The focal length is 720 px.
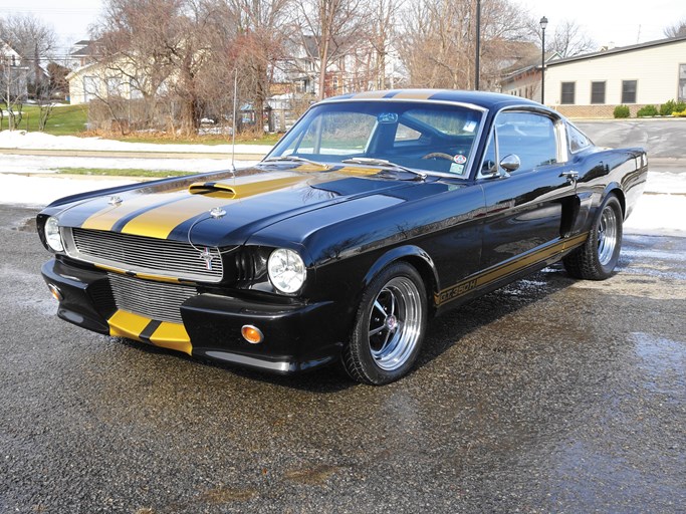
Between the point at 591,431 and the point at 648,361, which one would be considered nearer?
the point at 591,431

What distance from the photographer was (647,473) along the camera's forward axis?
112 inches

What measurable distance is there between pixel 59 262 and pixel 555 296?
3.60m

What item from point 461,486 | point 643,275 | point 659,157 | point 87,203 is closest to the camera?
point 461,486

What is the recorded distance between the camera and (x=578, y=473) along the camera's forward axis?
2.85 m

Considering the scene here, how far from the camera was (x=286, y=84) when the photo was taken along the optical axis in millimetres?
30969

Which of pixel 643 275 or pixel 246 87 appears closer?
pixel 643 275

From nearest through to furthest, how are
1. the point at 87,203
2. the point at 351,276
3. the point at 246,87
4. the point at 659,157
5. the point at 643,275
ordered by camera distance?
the point at 351,276, the point at 87,203, the point at 643,275, the point at 659,157, the point at 246,87

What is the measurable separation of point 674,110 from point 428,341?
4252cm

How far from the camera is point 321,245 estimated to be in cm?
319

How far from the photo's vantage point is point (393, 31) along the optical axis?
28.5 metres

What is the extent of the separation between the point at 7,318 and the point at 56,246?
135 centimetres

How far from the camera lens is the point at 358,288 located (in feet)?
11.1

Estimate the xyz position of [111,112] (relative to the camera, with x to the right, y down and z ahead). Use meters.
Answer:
(-11.09, -6.92, 34.62)

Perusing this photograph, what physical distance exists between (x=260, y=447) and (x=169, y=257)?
3.26 ft

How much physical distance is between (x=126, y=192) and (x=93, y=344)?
3.22 ft

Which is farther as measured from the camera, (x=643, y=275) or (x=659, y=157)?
(x=659, y=157)

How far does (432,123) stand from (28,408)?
9.38 feet

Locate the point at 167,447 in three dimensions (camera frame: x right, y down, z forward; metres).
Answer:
(-0.75, 0.81, 3.08)

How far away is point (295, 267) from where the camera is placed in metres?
3.17

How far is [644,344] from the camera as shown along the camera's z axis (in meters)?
4.41

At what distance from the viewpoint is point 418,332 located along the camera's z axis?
3.90 metres

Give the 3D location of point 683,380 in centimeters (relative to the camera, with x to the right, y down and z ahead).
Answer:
(180, 66, 382)
